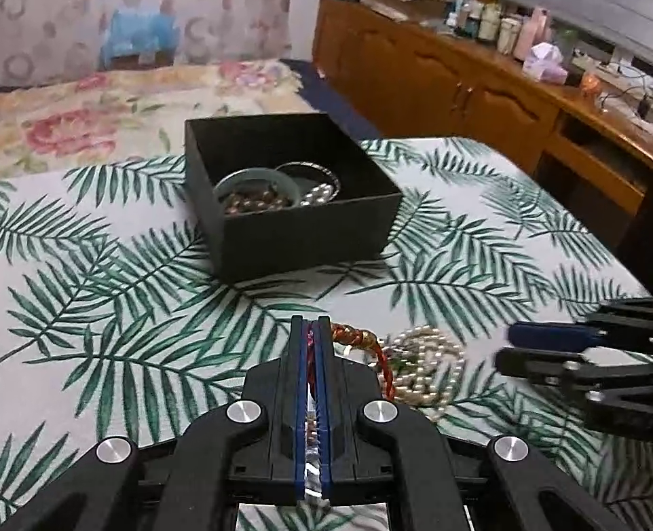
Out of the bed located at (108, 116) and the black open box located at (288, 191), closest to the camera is the black open box.
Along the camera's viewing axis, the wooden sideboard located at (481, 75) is 132.3 cm out.
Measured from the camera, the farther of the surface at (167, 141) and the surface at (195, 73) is the surface at (195, 73).
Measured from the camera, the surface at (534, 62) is 118.0 cm away.
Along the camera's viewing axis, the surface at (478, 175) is 45.1 cm out.
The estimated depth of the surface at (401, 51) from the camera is 161.3 cm.
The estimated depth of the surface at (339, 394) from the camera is 9.3 cm.
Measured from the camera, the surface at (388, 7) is 162.7 cm away.
